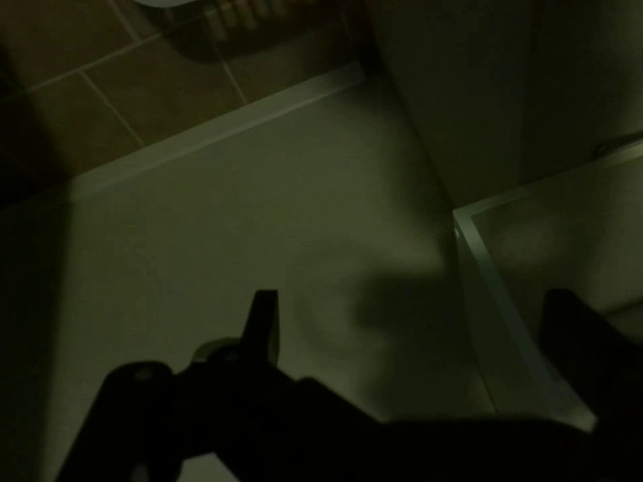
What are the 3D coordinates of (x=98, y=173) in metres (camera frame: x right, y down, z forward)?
(-0.623, -0.188, 1.371)

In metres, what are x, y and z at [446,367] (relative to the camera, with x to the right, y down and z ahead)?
(0.207, 0.210, 0.815)

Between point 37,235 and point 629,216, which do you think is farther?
point 37,235

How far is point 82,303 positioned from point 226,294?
0.378 meters

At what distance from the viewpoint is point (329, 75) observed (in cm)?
130.1

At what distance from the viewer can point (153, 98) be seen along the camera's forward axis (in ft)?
4.102

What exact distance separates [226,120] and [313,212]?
42.4cm

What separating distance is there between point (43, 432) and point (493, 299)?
0.965 m

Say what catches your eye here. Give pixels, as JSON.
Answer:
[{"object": "shelf-unit side panel", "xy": [485, 314]}]

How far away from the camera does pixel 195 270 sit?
1095mm

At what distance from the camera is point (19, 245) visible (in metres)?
1.324

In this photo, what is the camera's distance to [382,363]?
849 mm

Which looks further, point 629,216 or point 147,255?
point 147,255

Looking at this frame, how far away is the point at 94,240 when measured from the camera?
124.5 cm

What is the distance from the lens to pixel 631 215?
1.825 feet

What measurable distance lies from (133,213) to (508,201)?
1.018m

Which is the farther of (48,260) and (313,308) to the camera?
(48,260)

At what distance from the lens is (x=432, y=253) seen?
94.8 centimetres
